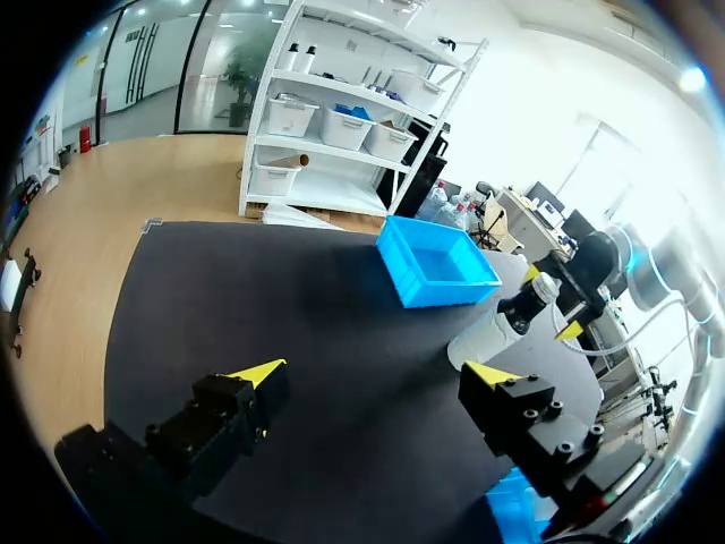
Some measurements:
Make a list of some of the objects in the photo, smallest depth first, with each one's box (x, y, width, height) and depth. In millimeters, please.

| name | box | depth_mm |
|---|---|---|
| white bottle | [447, 273, 111, 99] | 281 |
| blue plastic bin | [376, 216, 125, 92] | 510 |
| white storage bin | [268, 99, 51, 38] | 1076 |
| white metal shelf | [272, 69, 164, 56] | 1081 |
| white storage bin | [387, 70, 58, 43] | 1134 |
| white storage bin | [321, 107, 54, 44] | 1197 |
| white metal shelf | [255, 124, 155, 49] | 1206 |
| cardboard tube | [266, 154, 43, 14] | 1311 |
| white storage bin | [249, 158, 52, 38] | 1321 |
| white storage bin | [365, 124, 53, 38] | 1343 |
| white metal shelf | [248, 168, 139, 48] | 1621 |
| office chair | [471, 197, 53, 56] | 1823 |
| clear plastic bottle | [415, 181, 32, 40] | 1968 |

